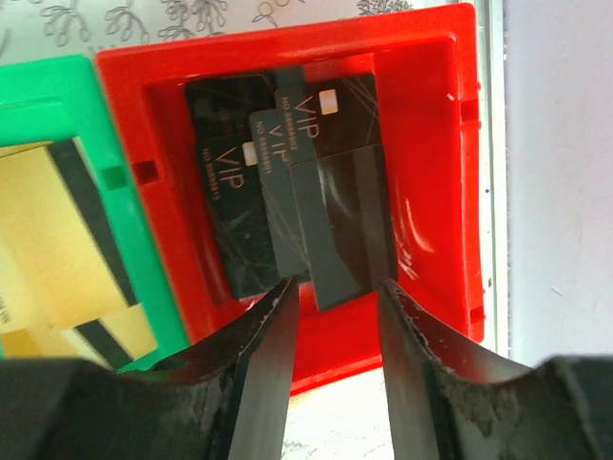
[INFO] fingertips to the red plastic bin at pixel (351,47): 8 centimeters.
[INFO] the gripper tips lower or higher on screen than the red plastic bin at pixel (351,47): Lower.
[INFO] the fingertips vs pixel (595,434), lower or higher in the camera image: Higher.
